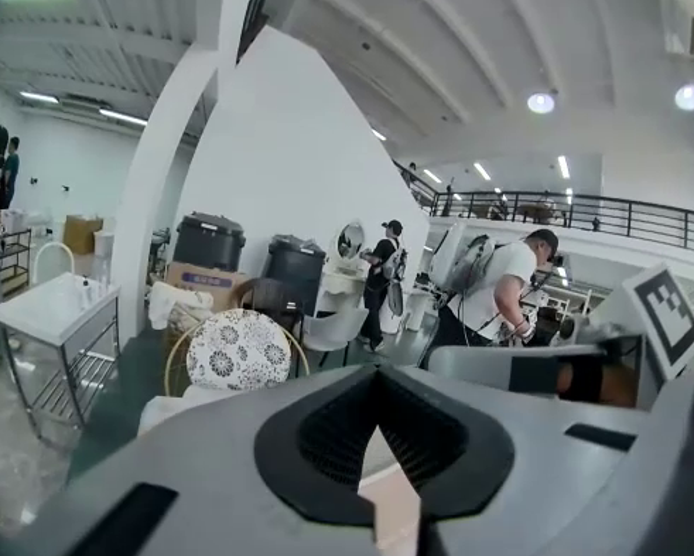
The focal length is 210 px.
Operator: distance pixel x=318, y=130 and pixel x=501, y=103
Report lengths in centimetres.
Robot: Approx. 554.9 cm.
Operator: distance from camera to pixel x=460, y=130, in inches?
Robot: Approx. 205.8 in.
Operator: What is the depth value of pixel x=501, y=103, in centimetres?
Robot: Approx. 385.8 cm.
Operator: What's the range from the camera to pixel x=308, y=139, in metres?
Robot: Approx. 2.402 m.
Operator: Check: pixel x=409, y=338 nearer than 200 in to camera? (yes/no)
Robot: Yes.
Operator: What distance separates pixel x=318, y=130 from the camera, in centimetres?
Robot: Approx. 242.3 cm.
